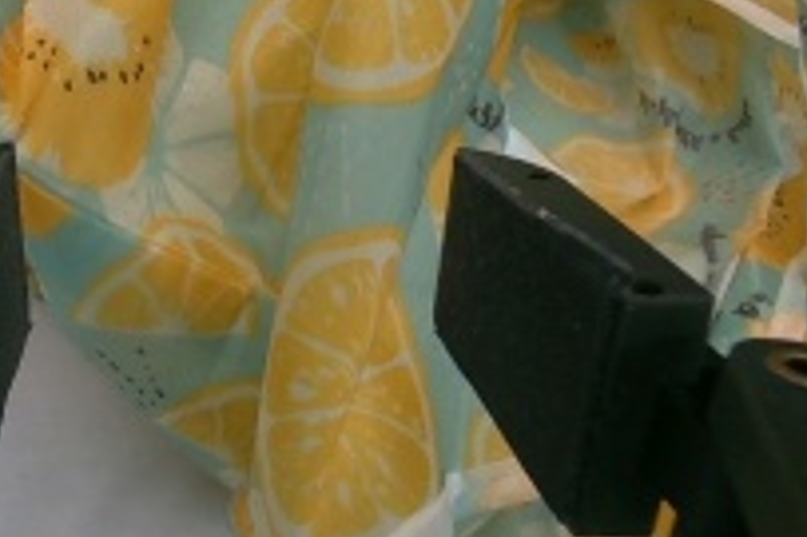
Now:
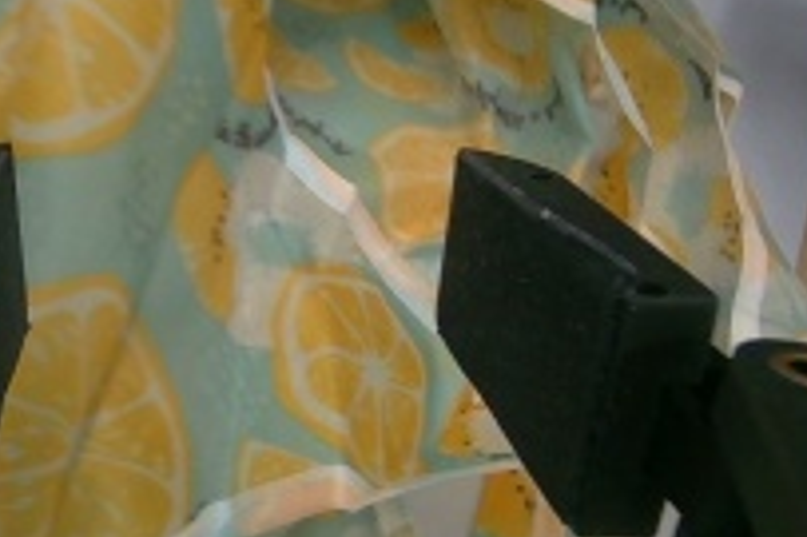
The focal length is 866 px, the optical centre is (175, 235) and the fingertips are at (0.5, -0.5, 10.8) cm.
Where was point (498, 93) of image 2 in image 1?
[681, 111]
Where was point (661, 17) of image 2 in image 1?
out of view
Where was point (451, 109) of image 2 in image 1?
[625, 123]
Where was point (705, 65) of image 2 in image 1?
out of view
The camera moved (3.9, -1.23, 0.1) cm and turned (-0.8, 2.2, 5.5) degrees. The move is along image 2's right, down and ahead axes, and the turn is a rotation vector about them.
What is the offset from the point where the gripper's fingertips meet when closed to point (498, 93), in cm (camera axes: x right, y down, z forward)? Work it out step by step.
In image 1: (681, 111)
Lens distortion: small
Without the rotation = (681, 111) rotated by (0.8, -2.2, -5.5) degrees = (624, 56)
Parallax in x = 624 − 498 = 126 px
Pixels from centre = 624 − 175 = 449 px
Depth = (focal length × move right − pixels from centre × move ahead) / parallax = (866 × 3.9 − 449 × 0.1) / 126 = (3377.4 − 44.9) / 126 = 3332.5 / 126 = 26.4 cm
Right of the camera = (x − centre x) × depth / focal length = (498 − 175) × 26.4 / 866 = 9.8 cm
Down from the camera = (y − centre y) × depth / focal length = (93 − 235) × 26.4 / 866 = -4.3 cm
Offset = (right, down, depth) − fingertips = (9.8, -4.3, 26.4) − (0.5, -0.5, 10.8) = (9.3, -3.8, 15.6) cm
Would the fingertips close on that exact spot? no
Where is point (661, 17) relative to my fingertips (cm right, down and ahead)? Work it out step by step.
In image 1: out of view, so can't triangulate
Depth ≈ 24.7 cm
Right of the camera ≈ 14.0 cm
Down from the camera ≈ -6.3 cm
Offset = (right, down, depth) − fingertips = (14.0, -6.3, 24.7) − (0.5, -0.5, 10.8) = (13.5, -5.8, 13.9) cm
Would the fingertips close on that exact spot? no
